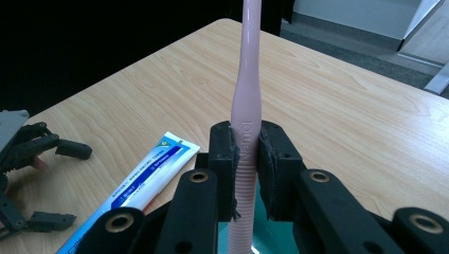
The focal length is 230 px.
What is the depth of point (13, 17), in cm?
49.6
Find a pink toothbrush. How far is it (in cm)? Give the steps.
Location: (246, 95)
Edge pixels: (231, 126), (259, 127)
Size in the image = √((259 - 231)² + (127 - 126)²) = 28 px
Actual size ≈ 1.2 cm
Depth = focal length · actual size / size in the image = 230 · 1.2 / 28 = 9.9 cm
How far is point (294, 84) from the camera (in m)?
0.374
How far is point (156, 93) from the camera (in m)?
0.402
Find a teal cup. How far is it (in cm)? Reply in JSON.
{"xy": [270, 234], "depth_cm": 22.1}
